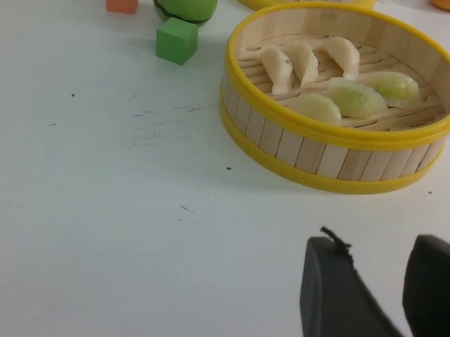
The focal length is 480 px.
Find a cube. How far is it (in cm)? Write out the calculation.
Location: (177, 32)
Edges: (156, 34), (196, 47)
Apparent span = √((196 − 156)² + (47 − 34)²) = 42 px
Actual span ≈ 4.7 cm
Depth = focal length × actual span / apparent span = 480 × 4.7 / 42 = 53.7 cm
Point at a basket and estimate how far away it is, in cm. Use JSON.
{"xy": [368, 156], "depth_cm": 38.4}
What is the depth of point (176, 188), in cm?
40.6
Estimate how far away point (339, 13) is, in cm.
52.5
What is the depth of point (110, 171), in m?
0.415
